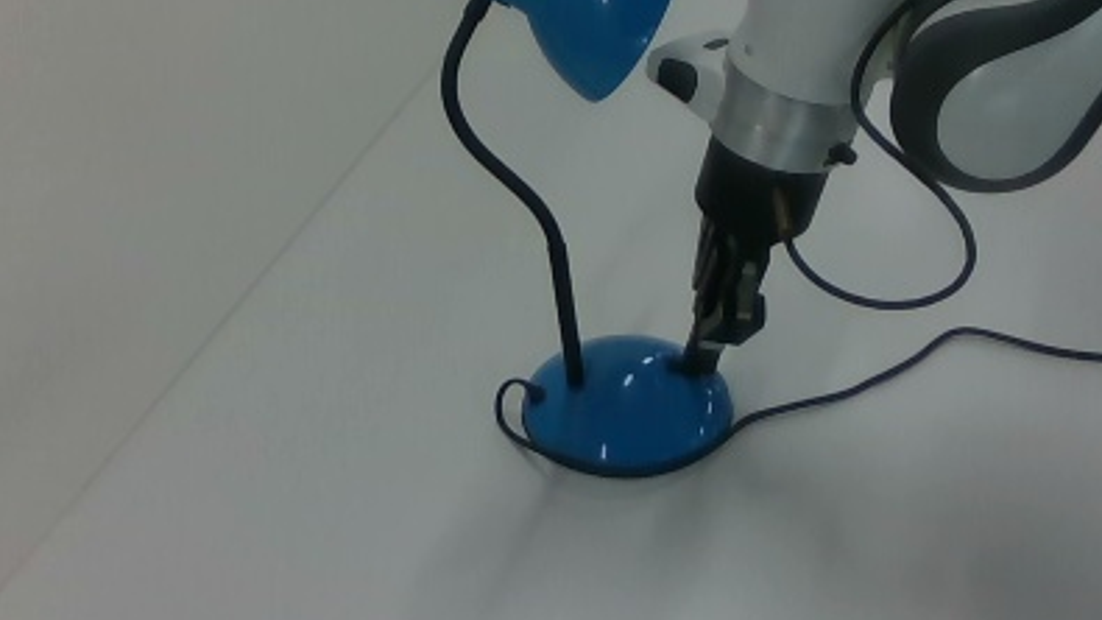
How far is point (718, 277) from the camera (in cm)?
105.4
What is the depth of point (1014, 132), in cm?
84.4
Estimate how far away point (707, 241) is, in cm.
106.7
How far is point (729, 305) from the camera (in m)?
1.022
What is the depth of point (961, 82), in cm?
84.2
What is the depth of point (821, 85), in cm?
94.1
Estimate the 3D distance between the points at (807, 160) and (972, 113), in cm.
14.1
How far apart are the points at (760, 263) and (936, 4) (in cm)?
20.1
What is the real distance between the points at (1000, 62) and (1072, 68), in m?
0.035
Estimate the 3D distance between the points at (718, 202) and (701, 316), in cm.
9.5
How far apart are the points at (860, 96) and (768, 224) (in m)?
0.094
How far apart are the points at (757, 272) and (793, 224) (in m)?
0.037
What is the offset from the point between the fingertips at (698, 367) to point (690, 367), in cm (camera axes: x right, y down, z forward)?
-0.7, 0.0, -1.1
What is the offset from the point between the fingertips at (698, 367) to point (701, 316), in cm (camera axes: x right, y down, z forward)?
-0.3, -3.3, -4.3
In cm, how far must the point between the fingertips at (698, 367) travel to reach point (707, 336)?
6.8
